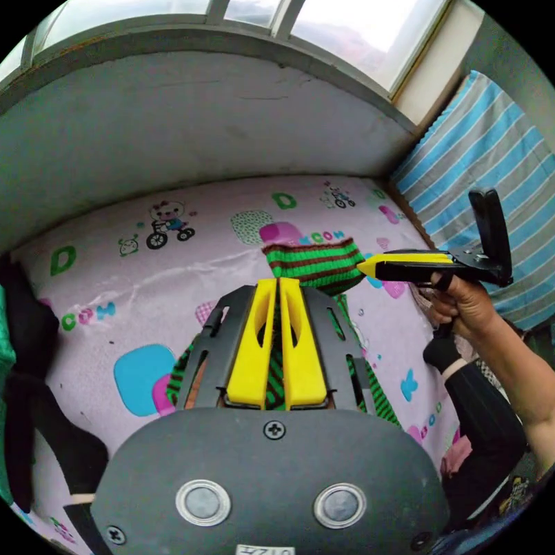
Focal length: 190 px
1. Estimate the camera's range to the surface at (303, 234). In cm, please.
Around 49.7 centimeters
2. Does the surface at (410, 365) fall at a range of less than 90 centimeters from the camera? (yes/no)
Yes
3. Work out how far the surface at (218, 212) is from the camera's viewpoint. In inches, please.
Around 17.6 inches
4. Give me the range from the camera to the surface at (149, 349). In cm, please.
Around 26.2 centimeters
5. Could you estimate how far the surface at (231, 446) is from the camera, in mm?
Around 40 millimeters
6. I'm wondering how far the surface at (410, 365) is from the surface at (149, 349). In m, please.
Around 0.592 meters
